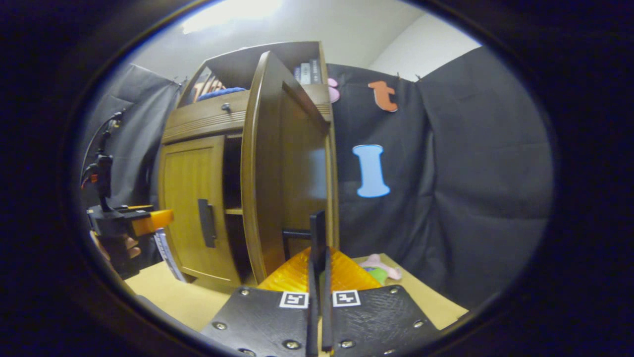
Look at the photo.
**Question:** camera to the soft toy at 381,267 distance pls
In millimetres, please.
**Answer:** around 454 millimetres

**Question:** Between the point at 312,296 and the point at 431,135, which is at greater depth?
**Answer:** the point at 431,135

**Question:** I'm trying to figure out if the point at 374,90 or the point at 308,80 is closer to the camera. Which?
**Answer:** the point at 308,80

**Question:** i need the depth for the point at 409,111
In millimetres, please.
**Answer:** around 855 millimetres

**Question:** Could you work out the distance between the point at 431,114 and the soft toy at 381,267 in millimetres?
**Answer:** around 1119 millimetres

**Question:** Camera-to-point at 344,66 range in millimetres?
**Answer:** around 829 millimetres

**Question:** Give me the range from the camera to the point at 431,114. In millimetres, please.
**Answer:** around 817 millimetres

